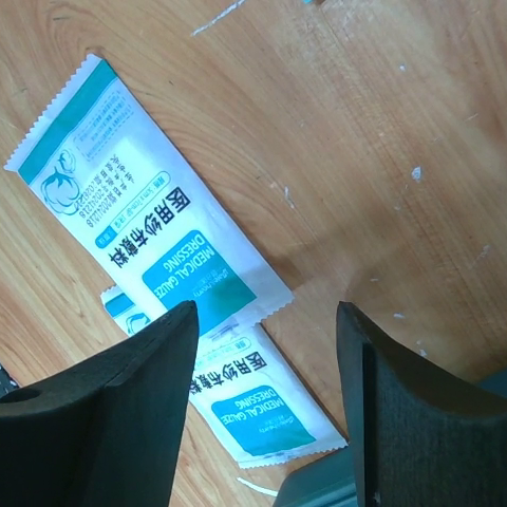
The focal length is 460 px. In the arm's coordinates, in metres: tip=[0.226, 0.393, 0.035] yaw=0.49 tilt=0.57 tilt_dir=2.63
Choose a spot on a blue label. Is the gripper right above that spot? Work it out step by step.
Blue label: at (261, 423)
Where the gripper would land: (275, 298)
Gap right in the image ≈ -0.009 m
Gap up in the image ≈ -0.061 m
Image right, in the arm's axes = (cos(yaw), sin(yaw)) = (cos(0.49), sin(0.49)) = (0.882, 0.471)
Image up, in the arm's axes = (-sin(yaw), cos(yaw)) = (-0.471, 0.882)
Move = gap right * image right + gap up * image up = -0.009 * (0.882, 0.471) + (-0.061) * (-0.471, 0.882) = (0.021, -0.058) m
Goal = tip + move = (0.226, 0.393) + (0.021, -0.058) = (0.247, 0.335) m
Length of the move = sqrt(0.021^2 + (-0.058)^2) = 0.062 m
Lined up (within 0.02 m)? 0.062 >= 0.02, so no
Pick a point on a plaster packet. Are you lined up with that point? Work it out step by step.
Plaster packet: at (96, 161)
Where the gripper would land: (275, 298)
Gap right in the image ≈ -0.065 m
Gap up in the image ≈ 0.044 m
Image right, in the arm's axes = (cos(yaw), sin(yaw)) = (cos(0.49), sin(0.49)) = (0.882, 0.471)
Image up, in the arm's axes = (-sin(yaw), cos(yaw)) = (-0.471, 0.882)
Move = gap right * image right + gap up * image up = -0.065 * (0.882, 0.471) + 0.044 * (-0.471, 0.882) = (-0.078, 0.008) m
Goal = tip + move = (0.226, 0.393) + (-0.078, 0.008) = (0.148, 0.401) m
Length of the move = sqrt((-0.078)^2 + 0.008^2) = 0.078 m
Lined up (within 0.02 m)? 0.078 >= 0.02, so no
